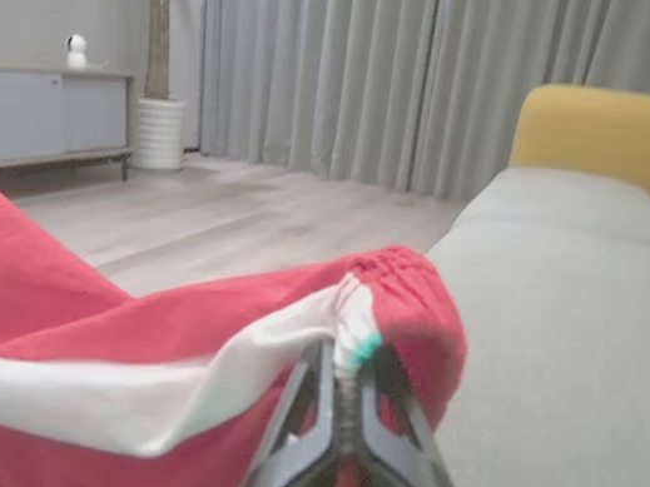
Input: Who is nearer to the camera, the spot at (98, 240) or the spot at (585, 259)? Format: JSON
Output: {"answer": "spot at (585, 259)"}
Input: Judging by depth only, is the spot at (68, 29) nearer to the viewer than the spot at (421, 46)? Format: JSON
Output: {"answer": true}
Input: i need the depth for the spot at (407, 127)
Measure in m. Format: JSON
Output: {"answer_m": 3.58}
